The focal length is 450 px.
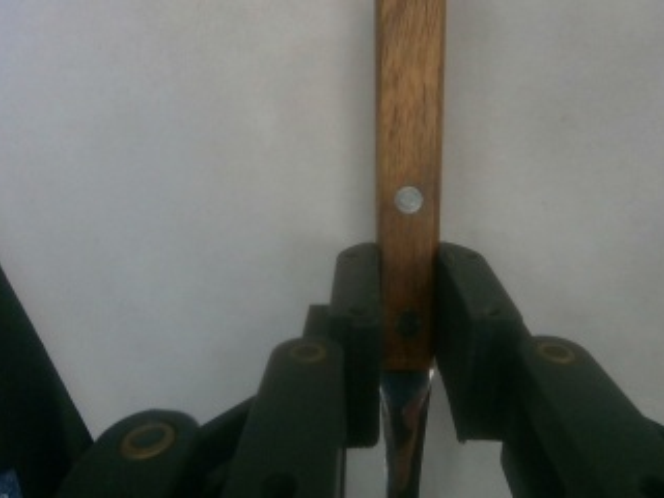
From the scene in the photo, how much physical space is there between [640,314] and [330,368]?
0.094 metres

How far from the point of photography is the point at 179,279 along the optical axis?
0.127 meters

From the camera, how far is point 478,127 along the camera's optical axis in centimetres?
11.8

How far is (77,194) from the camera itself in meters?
0.131

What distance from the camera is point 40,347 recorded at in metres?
0.131

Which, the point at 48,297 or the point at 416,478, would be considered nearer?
the point at 416,478

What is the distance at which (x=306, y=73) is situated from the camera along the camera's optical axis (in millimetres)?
124

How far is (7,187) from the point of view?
13.4 cm

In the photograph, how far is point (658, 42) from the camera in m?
0.113

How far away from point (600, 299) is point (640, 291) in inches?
0.41

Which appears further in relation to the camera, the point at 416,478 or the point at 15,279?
the point at 15,279

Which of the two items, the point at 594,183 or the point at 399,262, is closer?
the point at 399,262

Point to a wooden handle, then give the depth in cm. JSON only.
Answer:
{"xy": [409, 133], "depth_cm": 8.2}

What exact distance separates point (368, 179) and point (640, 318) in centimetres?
8.1

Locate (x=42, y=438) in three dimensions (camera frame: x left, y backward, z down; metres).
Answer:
(0.080, -0.130, 0.053)

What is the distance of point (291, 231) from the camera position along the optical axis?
12.4cm

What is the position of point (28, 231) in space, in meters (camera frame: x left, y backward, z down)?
(0.085, -0.133, -0.005)
